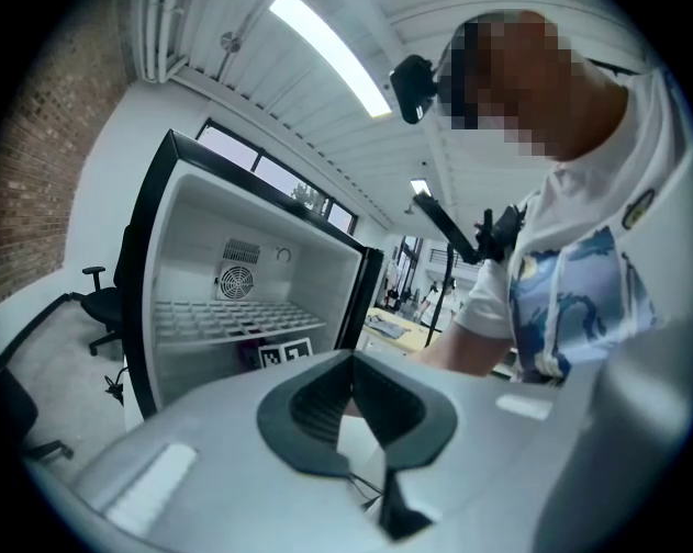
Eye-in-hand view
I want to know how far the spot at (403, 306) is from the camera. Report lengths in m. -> The spot at (403, 306) sits about 4.37 m away.
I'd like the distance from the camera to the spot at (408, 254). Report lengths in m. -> 4.20 m from the camera.
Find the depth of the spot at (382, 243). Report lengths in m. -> It's roughly 4.20 m from the lens.
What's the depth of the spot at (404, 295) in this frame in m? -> 4.35 m.
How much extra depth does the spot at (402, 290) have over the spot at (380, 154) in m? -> My estimate is 2.53 m.
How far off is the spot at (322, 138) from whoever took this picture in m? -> I'd estimate 1.80 m.
